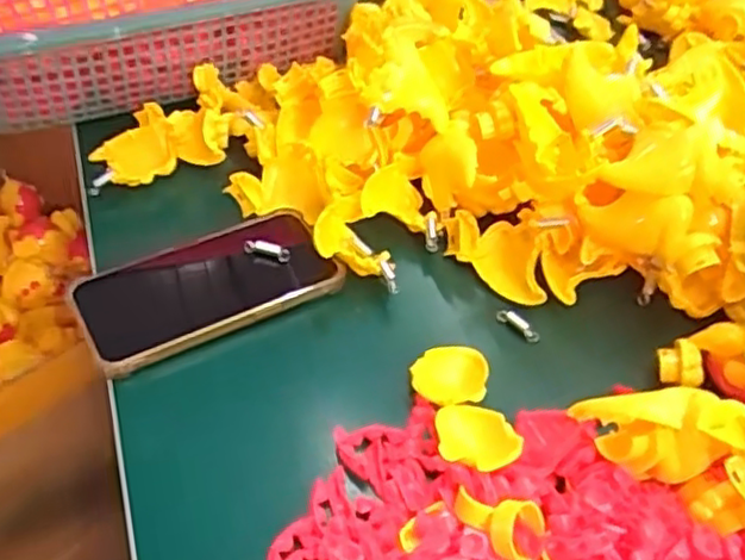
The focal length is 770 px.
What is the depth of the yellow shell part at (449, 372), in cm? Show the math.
Endpoints: (409, 372), (490, 372)
True span: about 4.2 cm
Span in the image = 490 - 409 = 81 px
Depth = focal length * true span / span in the image = 770 * 4.2 / 81 = 39.9 cm
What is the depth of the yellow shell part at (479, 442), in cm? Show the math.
Endpoints: (437, 438), (523, 438)
True span: about 4.1 cm
Span in the image = 523 - 437 = 86 px
Depth = focal length * true span / span in the image = 770 * 4.1 / 86 = 36.7 cm
